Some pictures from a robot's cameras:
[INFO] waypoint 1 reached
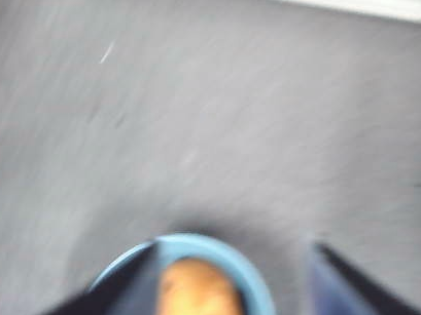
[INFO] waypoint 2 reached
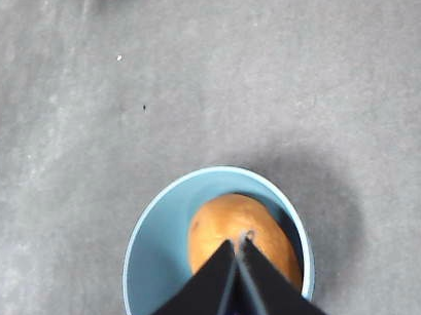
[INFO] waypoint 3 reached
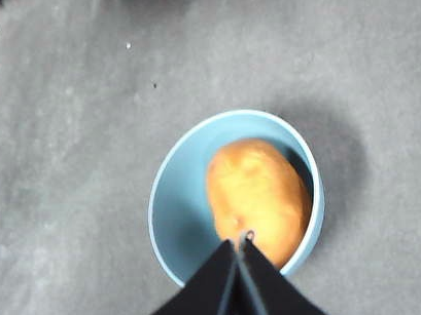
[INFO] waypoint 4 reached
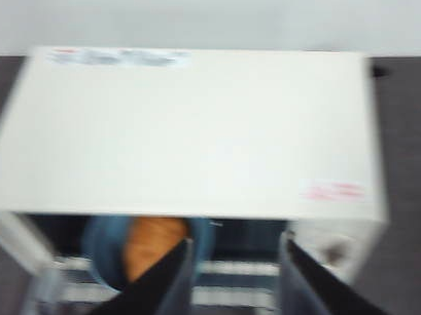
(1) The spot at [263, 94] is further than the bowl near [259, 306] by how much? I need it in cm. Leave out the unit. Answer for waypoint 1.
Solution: 9.1
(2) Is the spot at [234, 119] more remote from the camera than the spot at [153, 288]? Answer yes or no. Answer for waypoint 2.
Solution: yes
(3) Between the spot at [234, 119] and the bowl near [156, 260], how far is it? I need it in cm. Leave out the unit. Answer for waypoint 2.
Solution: 11.9
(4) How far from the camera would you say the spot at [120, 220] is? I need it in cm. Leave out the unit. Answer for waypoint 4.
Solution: 48.4
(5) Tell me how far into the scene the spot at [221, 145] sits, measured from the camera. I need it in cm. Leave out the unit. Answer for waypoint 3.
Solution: 32.8
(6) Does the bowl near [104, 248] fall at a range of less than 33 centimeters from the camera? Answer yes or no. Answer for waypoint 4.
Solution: no
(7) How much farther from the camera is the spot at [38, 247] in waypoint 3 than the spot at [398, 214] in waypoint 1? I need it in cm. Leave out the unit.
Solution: 10.0
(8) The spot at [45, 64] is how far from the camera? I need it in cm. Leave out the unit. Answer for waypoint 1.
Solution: 41.4
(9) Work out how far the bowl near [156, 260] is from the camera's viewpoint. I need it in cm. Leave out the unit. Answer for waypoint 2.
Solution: 30.5
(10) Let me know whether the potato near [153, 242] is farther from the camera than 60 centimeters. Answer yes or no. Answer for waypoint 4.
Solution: no
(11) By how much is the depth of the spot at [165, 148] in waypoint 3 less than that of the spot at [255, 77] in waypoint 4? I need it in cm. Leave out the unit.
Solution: 8.7
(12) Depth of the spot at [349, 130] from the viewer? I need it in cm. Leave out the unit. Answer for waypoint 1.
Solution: 36.9
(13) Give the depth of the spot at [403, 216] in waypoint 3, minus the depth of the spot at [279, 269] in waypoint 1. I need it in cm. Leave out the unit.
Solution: -6.3
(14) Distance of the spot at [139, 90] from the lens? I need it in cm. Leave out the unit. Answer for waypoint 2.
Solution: 40.7
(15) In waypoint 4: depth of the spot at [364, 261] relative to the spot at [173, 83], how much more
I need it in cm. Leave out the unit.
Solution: 8.8
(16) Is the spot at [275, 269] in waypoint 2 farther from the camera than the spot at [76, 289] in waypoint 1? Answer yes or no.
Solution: no
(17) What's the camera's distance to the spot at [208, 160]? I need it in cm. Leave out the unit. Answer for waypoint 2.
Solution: 35.2
